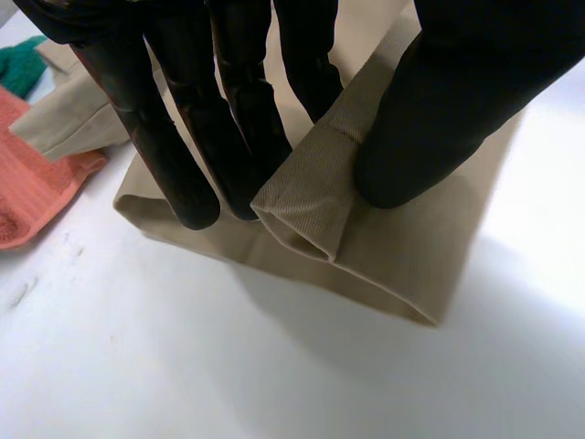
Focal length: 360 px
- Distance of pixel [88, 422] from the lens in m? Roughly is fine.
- 0.17 m
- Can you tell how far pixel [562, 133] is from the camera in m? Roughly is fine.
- 0.17 m
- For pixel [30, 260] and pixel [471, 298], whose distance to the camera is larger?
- Pixel [30, 260]
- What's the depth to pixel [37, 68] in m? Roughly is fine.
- 0.39 m
